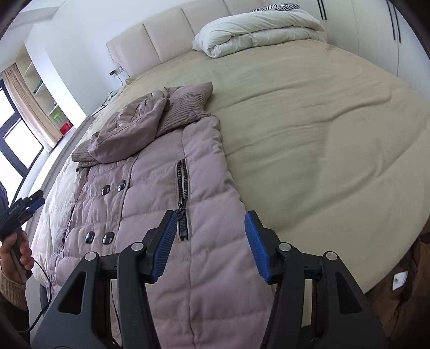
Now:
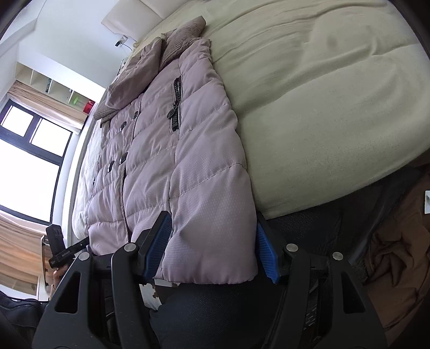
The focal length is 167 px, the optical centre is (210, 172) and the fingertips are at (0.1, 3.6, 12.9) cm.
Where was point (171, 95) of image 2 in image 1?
[173, 183]
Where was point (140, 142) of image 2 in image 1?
[134, 233]
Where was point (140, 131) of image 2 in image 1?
[132, 216]
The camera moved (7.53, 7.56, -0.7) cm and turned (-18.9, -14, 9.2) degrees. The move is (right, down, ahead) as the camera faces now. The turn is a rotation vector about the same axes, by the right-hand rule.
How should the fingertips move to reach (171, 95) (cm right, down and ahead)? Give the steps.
In image 1: (173, 183)
Lens distortion: too large to triangulate
Depth: about 27.1 cm
Right of the camera: about -6.9 cm
Down from the camera: about -13.9 cm
Offset = (right, down, depth) - fingertips = (-6.9, -13.9, 27.1) - (0.1, 3.6, 12.9) = (-7.0, -17.5, 14.2) cm
Between the fingers? no
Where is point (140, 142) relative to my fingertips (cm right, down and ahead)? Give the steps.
In image 1: (134, 233)
Lens distortion: noticeable, but triangulation still works here
Without the rotation = (134, 233) rotated by (18.9, 14, -9.2) degrees = (188, 180)
Disparity in x = 188 - 140 = 48 px
Pixels from centre = 188 - 210 = -22 px
Depth = (focal length * move right - pixels from centre * move ahead) / disparity = (167 * 7.53 - (-22) * (-0.7)) / 48 = (1257.51 - 15.4) / 48 = 1242.11 / 48 = 25.9 cm
Right of the camera: about -11.6 cm
Down from the camera: about -5.0 cm
Offset = (right, down, depth) - fingertips = (-11.6, -5.0, 25.9) - (0.1, 3.6, 12.9) = (-11.7, -8.6, 13.0) cm
Between the fingers? no
